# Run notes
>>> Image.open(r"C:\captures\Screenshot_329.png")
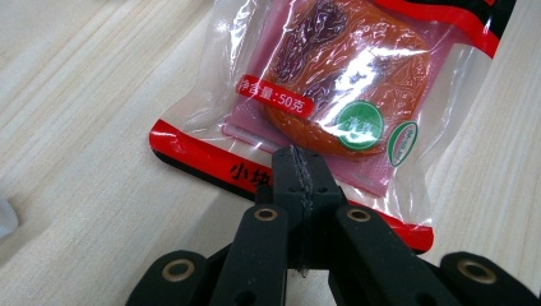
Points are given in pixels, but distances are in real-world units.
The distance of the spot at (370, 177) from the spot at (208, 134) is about 6.6 centimeters.
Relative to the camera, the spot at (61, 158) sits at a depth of 10.8 centimeters.
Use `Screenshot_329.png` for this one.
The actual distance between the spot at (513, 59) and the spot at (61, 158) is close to 22.8 centimeters.
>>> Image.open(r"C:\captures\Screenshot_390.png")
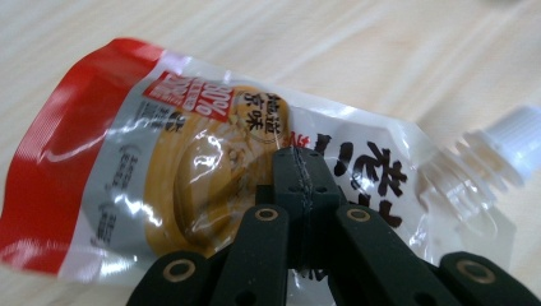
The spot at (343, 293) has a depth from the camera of 6.9 centimeters.
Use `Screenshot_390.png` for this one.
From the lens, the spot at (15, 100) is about 12.2 centimeters away.
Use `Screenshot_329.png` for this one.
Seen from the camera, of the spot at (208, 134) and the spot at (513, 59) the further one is the spot at (513, 59).
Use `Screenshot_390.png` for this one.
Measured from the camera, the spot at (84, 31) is 12.8 centimeters away.
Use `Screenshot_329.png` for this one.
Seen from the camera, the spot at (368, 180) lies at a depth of 10.1 centimeters.
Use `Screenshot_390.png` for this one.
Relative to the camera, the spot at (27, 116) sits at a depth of 12.1 centimeters.
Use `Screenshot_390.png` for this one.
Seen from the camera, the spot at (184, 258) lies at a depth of 6.0 centimeters.
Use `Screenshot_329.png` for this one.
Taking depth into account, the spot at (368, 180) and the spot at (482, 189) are 7.0 centimeters apart.
